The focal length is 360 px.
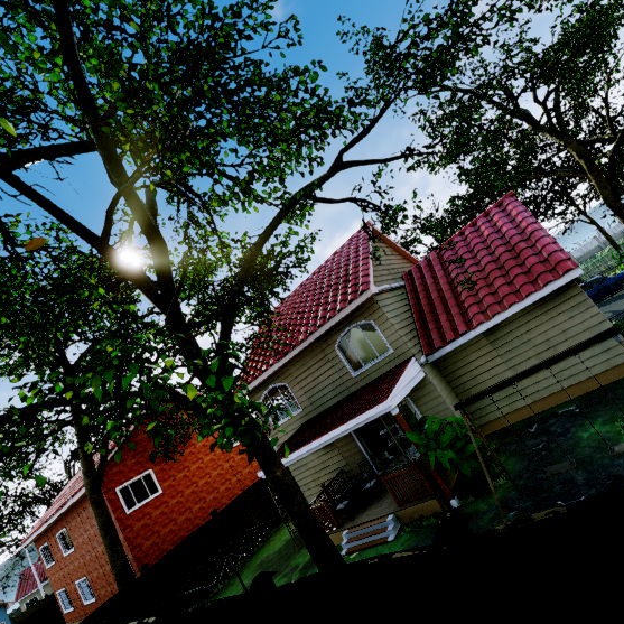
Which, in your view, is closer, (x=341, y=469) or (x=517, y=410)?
(x=517, y=410)

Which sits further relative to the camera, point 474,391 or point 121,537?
point 121,537

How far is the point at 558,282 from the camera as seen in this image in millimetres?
10205

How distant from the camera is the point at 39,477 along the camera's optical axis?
2913mm

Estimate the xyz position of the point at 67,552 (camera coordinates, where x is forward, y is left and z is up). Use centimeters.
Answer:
(2162, 1463, -1444)

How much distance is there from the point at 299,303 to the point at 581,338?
1087cm

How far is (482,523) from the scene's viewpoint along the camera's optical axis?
7767 mm

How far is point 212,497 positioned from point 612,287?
26366mm

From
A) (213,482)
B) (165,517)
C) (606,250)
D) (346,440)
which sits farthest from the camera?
(606,250)

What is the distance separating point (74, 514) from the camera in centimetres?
2027

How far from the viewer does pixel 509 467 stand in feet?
30.5

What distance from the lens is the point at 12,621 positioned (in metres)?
35.6

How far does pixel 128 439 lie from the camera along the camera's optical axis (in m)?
20.0

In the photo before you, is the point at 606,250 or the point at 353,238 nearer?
the point at 353,238

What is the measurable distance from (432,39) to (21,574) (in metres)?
78.3

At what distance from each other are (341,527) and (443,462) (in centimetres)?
495

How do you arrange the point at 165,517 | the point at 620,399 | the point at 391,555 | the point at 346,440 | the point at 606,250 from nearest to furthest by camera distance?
the point at 391,555 < the point at 620,399 < the point at 346,440 < the point at 165,517 < the point at 606,250

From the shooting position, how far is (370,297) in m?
12.6

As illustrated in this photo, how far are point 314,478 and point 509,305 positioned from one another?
1047cm

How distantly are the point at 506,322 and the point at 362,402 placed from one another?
5348mm

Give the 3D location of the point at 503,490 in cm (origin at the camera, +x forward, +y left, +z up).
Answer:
(848, -456, -424)

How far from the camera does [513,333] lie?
11435 millimetres

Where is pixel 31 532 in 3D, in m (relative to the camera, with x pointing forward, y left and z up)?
(22.55, 17.48, -13.78)
